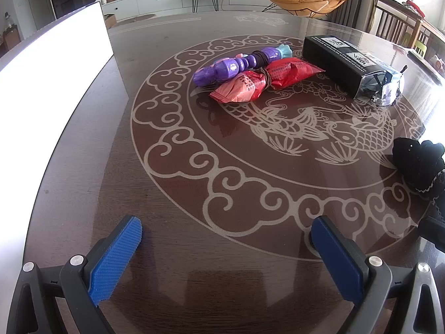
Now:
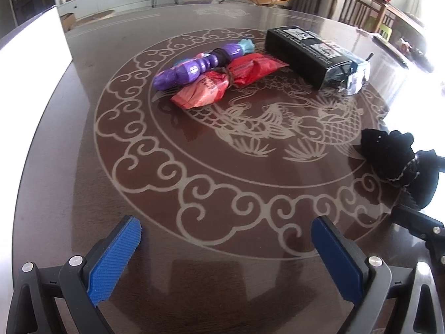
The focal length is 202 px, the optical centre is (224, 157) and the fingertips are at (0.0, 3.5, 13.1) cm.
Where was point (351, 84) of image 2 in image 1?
[385, 96]
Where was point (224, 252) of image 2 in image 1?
[247, 245]
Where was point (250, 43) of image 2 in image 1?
[288, 49]
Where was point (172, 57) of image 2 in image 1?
[212, 57]
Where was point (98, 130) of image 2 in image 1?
[135, 117]
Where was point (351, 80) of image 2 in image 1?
[386, 91]
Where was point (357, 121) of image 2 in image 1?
[390, 131]
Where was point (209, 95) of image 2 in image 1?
[246, 92]
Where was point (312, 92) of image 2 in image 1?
[347, 99]
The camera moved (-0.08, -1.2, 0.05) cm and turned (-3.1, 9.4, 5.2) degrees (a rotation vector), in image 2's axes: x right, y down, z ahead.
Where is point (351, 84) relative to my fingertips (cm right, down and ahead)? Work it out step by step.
In image 1: (385, 96)
Lens distortion: too large to triangulate
Depth by eye ≈ 20.3 cm
Right of the camera ≈ 15.7 cm
Down from the camera ≈ -9.0 cm
From the fingertips = (right, down, depth) - fingertips = (15.7, -9.0, 20.3) - (0.0, 3.5, 13.1) = (15.7, -12.5, 7.2) cm
Between the fingers? no
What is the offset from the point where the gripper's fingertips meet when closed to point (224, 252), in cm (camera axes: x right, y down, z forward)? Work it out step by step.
In image 1: (247, 245)
Lens distortion: too large to triangulate
Depth by eye ≈ 10.7 cm
Right of the camera ≈ 0.0 cm
Down from the camera ≈ 5.4 cm
From the fingertips = (right, down, depth) - fingertips = (0.0, 5.4, 10.7) - (0.0, 3.5, 13.1) = (0.0, 1.9, -2.4) cm
Between the fingers? maybe
